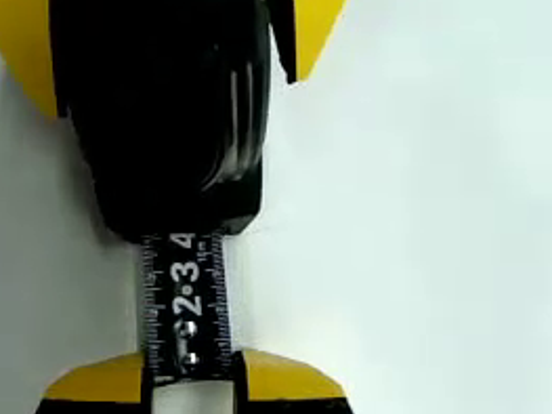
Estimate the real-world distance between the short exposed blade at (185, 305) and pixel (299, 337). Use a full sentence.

The straight-line distance between the short exposed blade at (185, 305) and pixel (299, 337) is 1.6 inches.

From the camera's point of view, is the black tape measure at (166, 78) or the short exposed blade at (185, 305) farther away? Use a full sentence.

Of the two, the short exposed blade at (185, 305) and the black tape measure at (166, 78), the farther is the short exposed blade.

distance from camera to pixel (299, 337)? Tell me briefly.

Pixel (299, 337) has a depth from the camera of 5.4 inches.

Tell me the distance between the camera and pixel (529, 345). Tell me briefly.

The z-distance from the camera to pixel (529, 345) is 5.7 inches.

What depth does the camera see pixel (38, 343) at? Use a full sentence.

From where the picture was taken, pixel (38, 343) is about 4.9 inches away.

